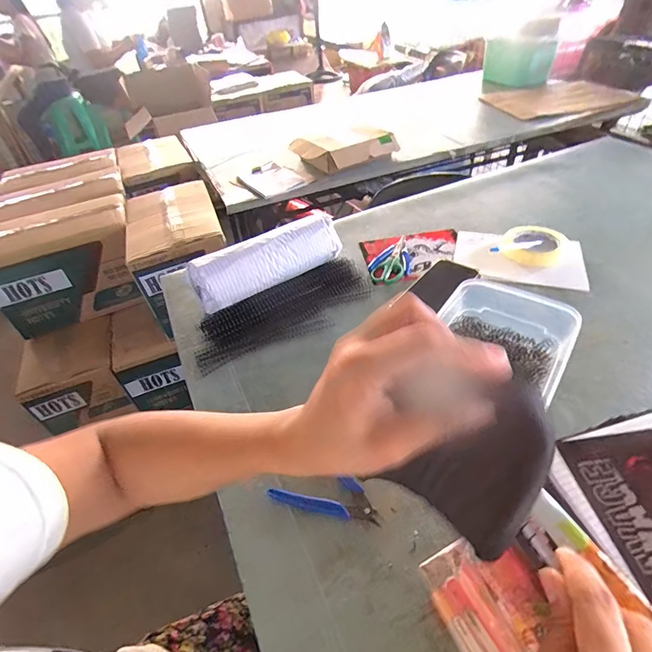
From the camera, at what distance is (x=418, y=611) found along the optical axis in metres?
0.350

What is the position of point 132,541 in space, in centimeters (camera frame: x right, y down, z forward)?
(-59.1, 65.9, 121.2)

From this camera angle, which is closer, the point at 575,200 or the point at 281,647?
the point at 281,647

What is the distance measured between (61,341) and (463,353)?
1658 mm

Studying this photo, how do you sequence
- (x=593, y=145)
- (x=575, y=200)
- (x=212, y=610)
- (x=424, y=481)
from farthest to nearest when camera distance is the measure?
(x=593, y=145) → (x=575, y=200) → (x=212, y=610) → (x=424, y=481)

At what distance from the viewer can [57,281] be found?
4.565 feet

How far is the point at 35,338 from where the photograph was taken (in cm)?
144.5

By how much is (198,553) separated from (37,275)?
42.41 inches

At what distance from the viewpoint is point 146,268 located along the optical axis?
3.772 feet

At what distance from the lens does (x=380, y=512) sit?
41.2cm

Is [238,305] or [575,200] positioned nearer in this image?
[238,305]

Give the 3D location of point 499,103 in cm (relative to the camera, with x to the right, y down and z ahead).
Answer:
(91.8, -117.7, 209.0)

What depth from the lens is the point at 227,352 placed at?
611 millimetres

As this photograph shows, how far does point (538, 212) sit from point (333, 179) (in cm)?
76.5

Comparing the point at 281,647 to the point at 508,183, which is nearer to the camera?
the point at 281,647

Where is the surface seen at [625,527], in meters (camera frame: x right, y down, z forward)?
(0.251, 0.170, 0.333)

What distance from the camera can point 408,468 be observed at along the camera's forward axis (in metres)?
0.250

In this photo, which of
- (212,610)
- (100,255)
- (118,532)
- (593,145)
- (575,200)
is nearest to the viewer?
(212,610)

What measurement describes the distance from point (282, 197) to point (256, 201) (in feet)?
0.311

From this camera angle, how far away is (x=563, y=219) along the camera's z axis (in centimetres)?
82.6

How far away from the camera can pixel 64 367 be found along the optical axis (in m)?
1.483

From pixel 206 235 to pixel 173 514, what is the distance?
882mm

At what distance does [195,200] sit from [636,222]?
126.4cm
